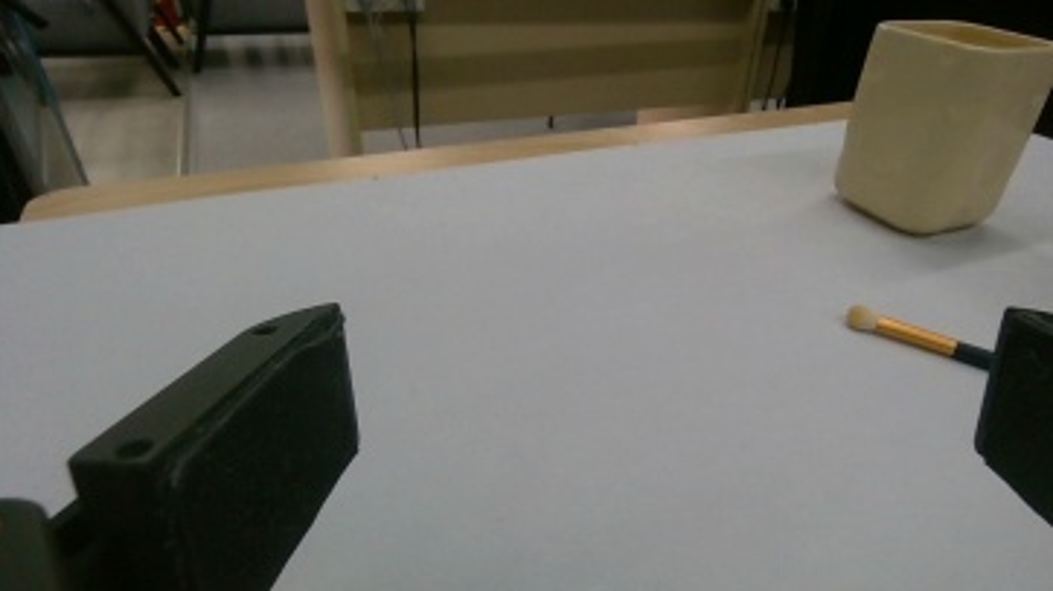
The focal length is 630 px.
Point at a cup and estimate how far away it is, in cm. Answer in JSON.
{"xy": [955, 77], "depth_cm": 33.4}
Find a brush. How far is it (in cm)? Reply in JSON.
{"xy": [868, 321], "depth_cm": 29.2}
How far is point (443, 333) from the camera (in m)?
0.273
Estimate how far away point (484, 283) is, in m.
0.308
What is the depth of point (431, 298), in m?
0.295
